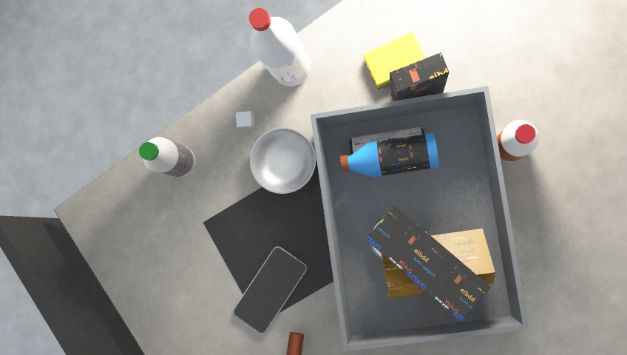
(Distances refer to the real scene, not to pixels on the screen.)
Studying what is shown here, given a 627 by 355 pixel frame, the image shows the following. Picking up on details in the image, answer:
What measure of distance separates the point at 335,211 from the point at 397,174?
133 mm

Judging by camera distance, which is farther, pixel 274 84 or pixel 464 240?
pixel 274 84

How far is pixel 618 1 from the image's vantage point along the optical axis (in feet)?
4.105

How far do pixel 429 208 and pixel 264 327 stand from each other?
0.373 m

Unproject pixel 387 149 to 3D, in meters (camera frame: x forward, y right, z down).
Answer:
(1.172, 0.125, -0.047)

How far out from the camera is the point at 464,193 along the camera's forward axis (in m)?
1.255

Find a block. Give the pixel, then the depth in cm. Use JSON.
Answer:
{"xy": [245, 120], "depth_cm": 129.1}

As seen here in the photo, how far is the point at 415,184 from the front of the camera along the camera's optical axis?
1268 millimetres

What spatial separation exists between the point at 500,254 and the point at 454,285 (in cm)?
16.8

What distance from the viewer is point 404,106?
1.188 m

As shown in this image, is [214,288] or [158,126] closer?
[214,288]

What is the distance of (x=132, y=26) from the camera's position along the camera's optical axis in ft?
7.074

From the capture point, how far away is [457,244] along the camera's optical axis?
3.860ft

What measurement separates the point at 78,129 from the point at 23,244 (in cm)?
95.9

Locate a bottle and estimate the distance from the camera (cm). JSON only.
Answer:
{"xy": [393, 156], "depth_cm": 116.8}

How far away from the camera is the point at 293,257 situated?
1280 millimetres

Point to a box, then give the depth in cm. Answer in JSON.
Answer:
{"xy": [419, 78], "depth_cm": 109.9}

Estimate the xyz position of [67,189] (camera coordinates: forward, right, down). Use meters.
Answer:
(2.140, -0.758, 0.038)

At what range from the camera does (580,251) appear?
1225 millimetres

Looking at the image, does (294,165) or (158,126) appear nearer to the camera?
(294,165)
